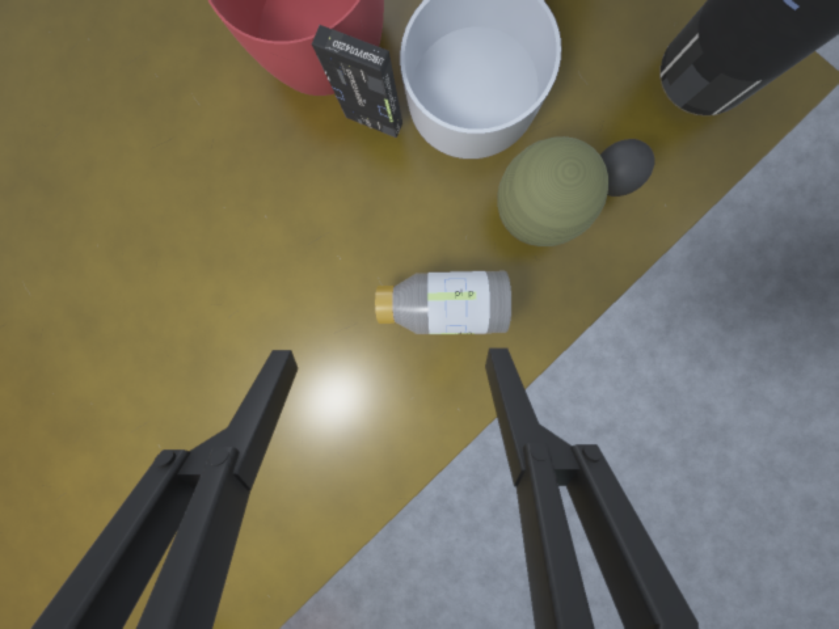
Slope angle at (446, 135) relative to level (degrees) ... 88 degrees
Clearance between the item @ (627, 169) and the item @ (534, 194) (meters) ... 0.011 metres
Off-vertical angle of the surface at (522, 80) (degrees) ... 90 degrees
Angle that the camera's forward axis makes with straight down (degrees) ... 4 degrees
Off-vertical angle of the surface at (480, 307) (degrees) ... 80 degrees
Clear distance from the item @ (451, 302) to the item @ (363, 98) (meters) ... 0.123 metres
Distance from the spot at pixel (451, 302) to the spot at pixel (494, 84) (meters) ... 0.194 metres
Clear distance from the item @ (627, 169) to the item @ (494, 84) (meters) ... 0.059 metres
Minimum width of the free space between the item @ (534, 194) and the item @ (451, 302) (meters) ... 0.025 metres
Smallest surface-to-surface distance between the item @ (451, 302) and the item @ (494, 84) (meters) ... 0.099 metres
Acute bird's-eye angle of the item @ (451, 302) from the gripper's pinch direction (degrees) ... 1 degree
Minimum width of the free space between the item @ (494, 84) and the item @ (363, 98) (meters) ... 0.007 metres
